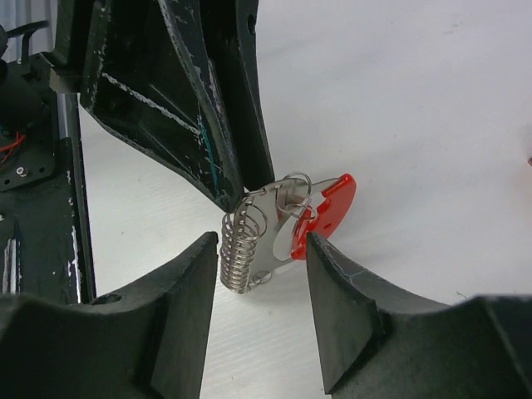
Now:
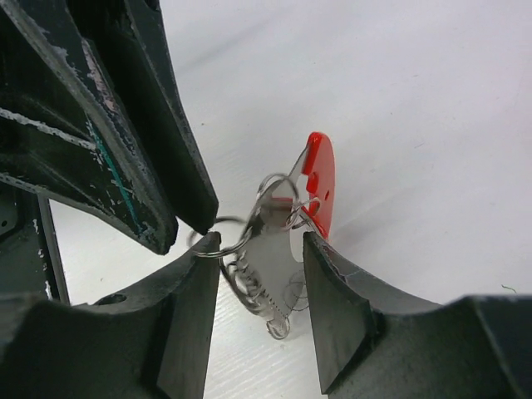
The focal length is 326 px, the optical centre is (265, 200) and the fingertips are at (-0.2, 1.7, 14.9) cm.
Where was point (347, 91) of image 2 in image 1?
[365, 112]
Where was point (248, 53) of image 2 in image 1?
[287, 62]
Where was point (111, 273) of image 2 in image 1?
[132, 229]
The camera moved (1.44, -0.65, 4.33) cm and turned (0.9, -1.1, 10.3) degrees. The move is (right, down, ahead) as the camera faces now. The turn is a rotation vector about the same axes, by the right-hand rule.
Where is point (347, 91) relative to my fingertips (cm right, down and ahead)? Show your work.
Match in image 1: (365, 112)
Lens distortion: small
Without the rotation = (365, 112) rotated by (-0.9, 1.1, -10.3) degrees = (354, 100)
Disparity in y = 100 - 91 = 9 px, too small to triangulate
Depth by eye ~ 30.0 cm
Right of the camera = (x - centre x) * depth / focal length = (347 - 265) * 30.0 / 326 = 7.5 cm
Down from the camera = (y - centre y) * depth / focal length = (91 - 200) * 30.0 / 326 = -10.0 cm
From the fingertips = (right, down, depth) - fingertips = (7.5, -10.0, 30.0) - (-0.2, 1.7, 14.9) = (7.7, -11.7, 15.1) cm
Is that point where the fingertips would close? no
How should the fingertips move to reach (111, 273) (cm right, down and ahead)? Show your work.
Match in image 1: (132, 229)
Lens distortion: small
Without the rotation = (132, 229) rotated by (-0.9, 1.1, -10.3) degrees = (147, 257)
Disparity in x = 147 - 111 = 36 px
Pixels from centre = 147 - 265 = -118 px
Depth = (focal length * move right - pixels from centre * move ahead) / disparity = (326 * 1.44 - (-118) * 4.33) / 36 = (469.44 - (-510.94)) / 36 = 980.38 / 36 = 27.2 cm
Right of the camera ~ -13.0 cm
Down from the camera ~ 6.2 cm
From the fingertips = (right, down, depth) - fingertips = (-13.0, 6.2, 27.2) - (-0.2, 1.7, 14.9) = (-12.8, 4.5, 12.3) cm
Is that point where the fingertips would close? no
